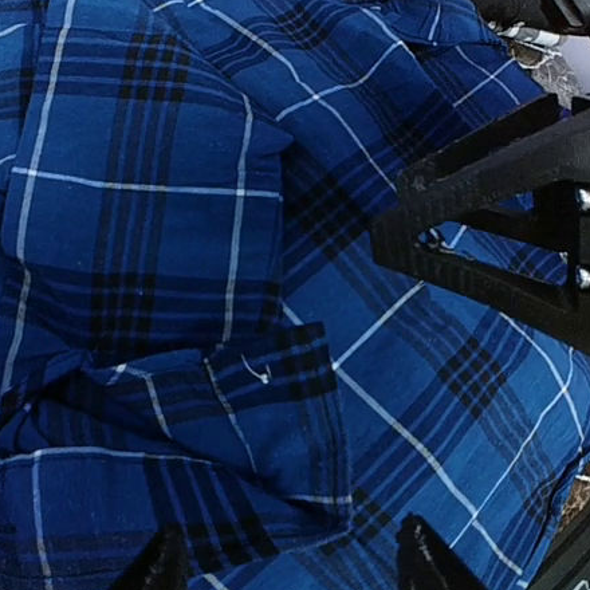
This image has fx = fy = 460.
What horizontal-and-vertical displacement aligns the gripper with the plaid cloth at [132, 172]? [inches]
3.0 left / 2.3 up
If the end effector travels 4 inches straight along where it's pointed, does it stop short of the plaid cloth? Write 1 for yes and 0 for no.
1
